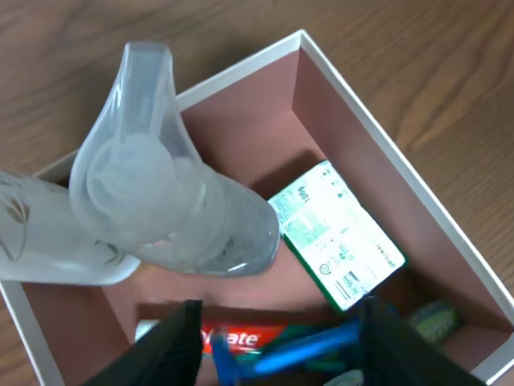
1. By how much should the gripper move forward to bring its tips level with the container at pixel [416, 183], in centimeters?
8.2 centimeters forward.
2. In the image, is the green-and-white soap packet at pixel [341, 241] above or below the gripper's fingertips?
In the image, the green-and-white soap packet at pixel [341, 241] is above the gripper's fingertips.
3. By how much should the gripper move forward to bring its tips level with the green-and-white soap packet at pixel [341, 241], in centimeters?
11.1 centimeters forward.
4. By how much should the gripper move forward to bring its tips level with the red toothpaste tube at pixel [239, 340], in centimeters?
8.0 centimeters forward.
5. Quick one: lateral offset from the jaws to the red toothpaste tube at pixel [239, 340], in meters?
0.020 meters to the left, approximately.
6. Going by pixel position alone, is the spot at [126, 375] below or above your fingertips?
The spot at [126, 375] appears below the fingertips in the photo.
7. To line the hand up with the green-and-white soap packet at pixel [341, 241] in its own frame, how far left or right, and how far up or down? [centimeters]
It's 4.3 centimeters to the right and 5.0 centimeters down.
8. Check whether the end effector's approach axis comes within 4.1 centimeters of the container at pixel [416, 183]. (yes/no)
no
